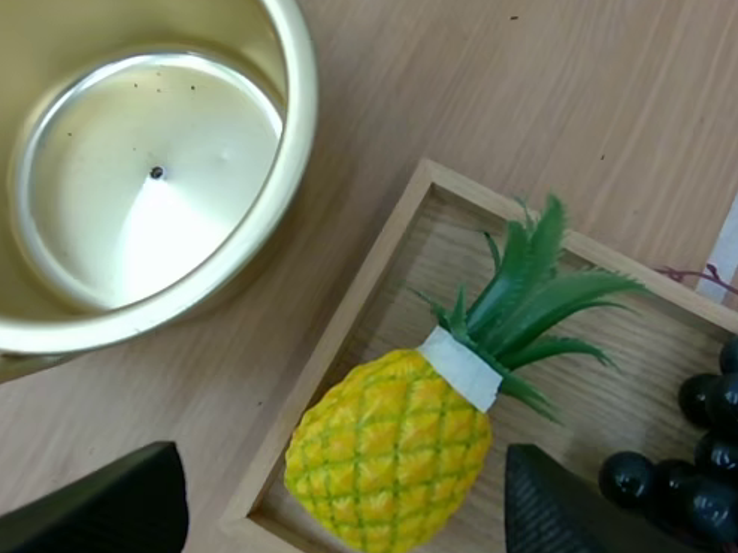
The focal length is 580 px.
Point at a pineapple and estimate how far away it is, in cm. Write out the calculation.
Position in the image: (387, 453)
Opposite edges: (319, 521), (577, 272)
Apparent size = sqrt((577 - 319)^2 + (521 - 272)^2) = 359 px
Real size: about 11.3 cm
Depth = focal length * real size / apparent size = 580 * 11.3 / 359 = 18.3 cm
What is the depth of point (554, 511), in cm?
8.7
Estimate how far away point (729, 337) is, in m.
0.221
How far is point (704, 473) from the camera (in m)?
0.195
